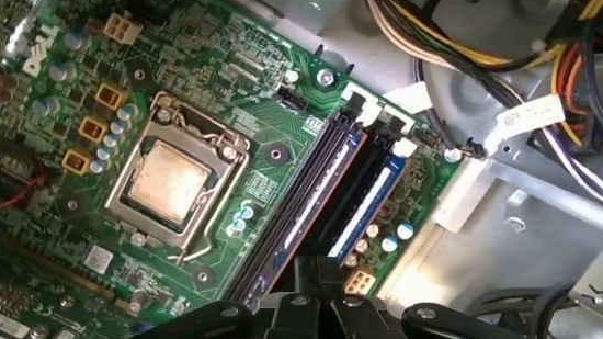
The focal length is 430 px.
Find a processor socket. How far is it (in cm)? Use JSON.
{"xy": [171, 183], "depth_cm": 21.0}
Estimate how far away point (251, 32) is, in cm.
20.1
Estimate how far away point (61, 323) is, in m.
0.189
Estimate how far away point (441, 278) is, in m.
0.242
